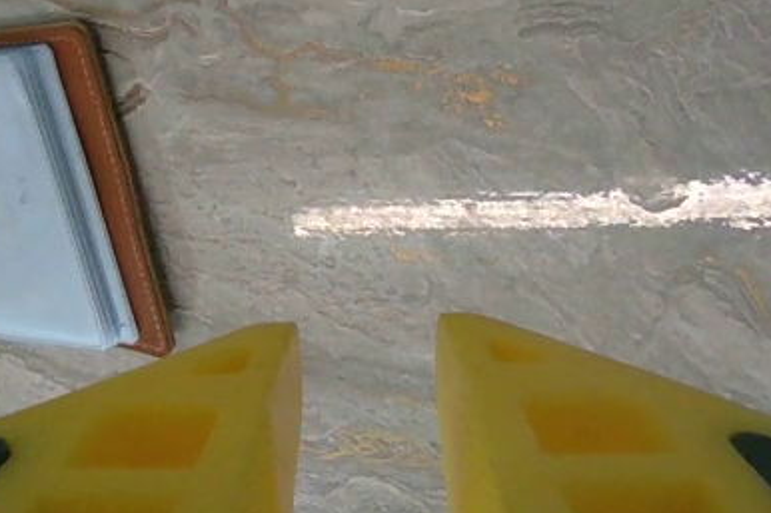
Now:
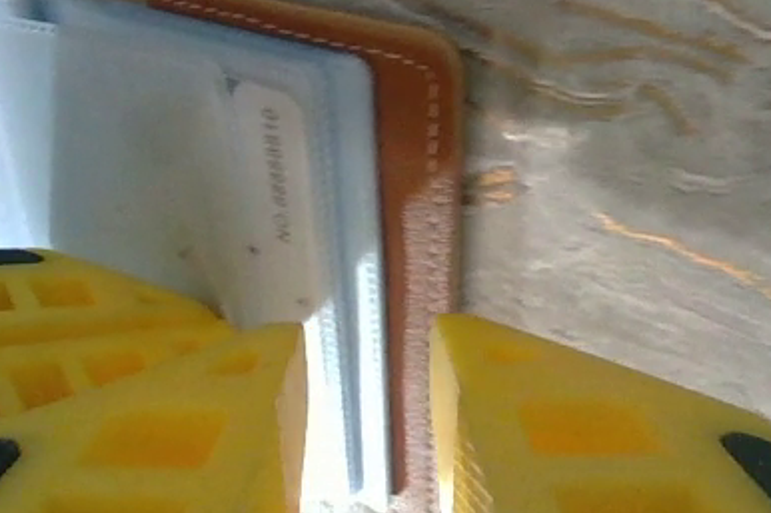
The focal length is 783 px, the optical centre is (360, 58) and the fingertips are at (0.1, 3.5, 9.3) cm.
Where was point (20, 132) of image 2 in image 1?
out of view
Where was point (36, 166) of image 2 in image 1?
out of view
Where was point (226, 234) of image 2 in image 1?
[14, 169]
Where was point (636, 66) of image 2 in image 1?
[166, 8]
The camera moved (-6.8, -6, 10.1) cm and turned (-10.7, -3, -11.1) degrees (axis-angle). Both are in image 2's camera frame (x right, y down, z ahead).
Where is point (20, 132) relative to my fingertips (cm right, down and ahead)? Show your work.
In image 1: out of view, so can't triangulate
Depth by eye ≈ 15.9 cm
Right of the camera = (x − centre x) × depth / focal length = (20 − 360) × 15.9 / 783 = -6.9 cm
Down from the camera = (y − centre y) × depth / focal length = (132 − 58) × 15.9 / 783 = 1.5 cm
From the fingertips = (right, down, depth) − fingertips = (-6.9, 1.5, 15.9) − (0.1, 3.5, 9.3) = (-7.0, -2.0, 6.6) cm
If I closed now, would that point be between the fingertips? no
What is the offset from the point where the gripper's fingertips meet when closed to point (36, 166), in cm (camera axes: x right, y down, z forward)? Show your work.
In image 1: out of view, so can't triangulate
Depth by eye ≈ 16.0 cm
Right of the camera = (x − centre x) × depth / focal length = (36 − 360) × 16.0 / 783 = -6.6 cm
Down from the camera = (y − centre y) × depth / focal length = (166 − 58) × 16.0 / 783 = 2.2 cm
From the fingertips = (right, down, depth) − fingertips = (-6.6, 2.2, 16.0) − (0.1, 3.5, 9.3) = (-6.7, -1.3, 6.7) cm
If I closed now, would that point be between the fingertips? no
